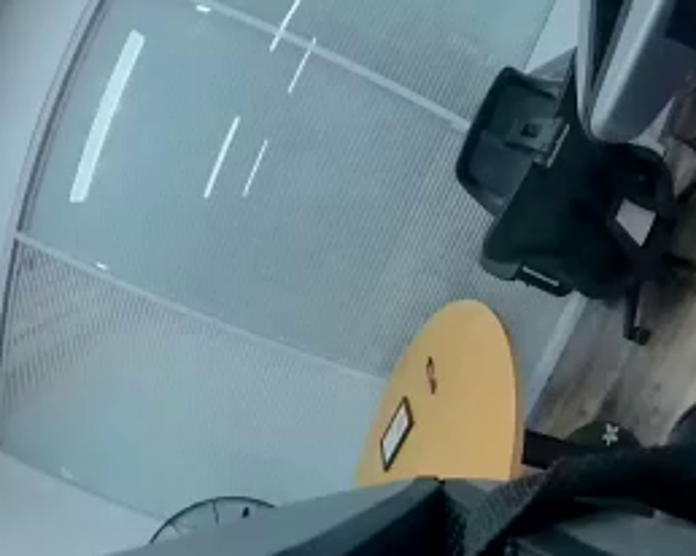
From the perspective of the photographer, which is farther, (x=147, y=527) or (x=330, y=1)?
(x=147, y=527)

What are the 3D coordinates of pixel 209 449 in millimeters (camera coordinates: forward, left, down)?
(1701, 620, 735)

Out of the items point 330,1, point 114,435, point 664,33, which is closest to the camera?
point 664,33

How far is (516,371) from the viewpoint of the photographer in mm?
775

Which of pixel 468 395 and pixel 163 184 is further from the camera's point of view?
pixel 163 184

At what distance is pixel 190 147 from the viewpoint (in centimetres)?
145.3

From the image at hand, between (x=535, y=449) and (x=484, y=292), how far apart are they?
0.72 meters

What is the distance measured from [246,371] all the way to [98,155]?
1.00 meters

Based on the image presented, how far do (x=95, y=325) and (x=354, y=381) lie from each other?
1079mm

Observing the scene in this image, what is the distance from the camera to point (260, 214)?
4.942ft

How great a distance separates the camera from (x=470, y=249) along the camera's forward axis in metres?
1.55

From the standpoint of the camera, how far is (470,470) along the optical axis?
769 mm

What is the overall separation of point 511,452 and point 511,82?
761mm

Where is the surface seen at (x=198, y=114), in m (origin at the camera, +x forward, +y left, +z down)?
(1.430, 0.555, -0.587)

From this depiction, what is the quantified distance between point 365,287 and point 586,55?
1.42 m

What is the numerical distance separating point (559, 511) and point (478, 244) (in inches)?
61.40

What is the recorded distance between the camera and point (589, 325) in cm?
151.3

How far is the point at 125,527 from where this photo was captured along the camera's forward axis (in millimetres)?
1708

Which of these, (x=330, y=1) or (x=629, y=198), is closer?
(x=629, y=198)

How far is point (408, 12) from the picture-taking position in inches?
53.65

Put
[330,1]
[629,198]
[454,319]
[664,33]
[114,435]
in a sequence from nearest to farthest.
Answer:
[664,33], [629,198], [454,319], [330,1], [114,435]

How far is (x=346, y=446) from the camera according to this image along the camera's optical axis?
171.2 cm

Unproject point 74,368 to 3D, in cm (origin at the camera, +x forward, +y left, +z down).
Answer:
(161.5, 117.4, 37.1)
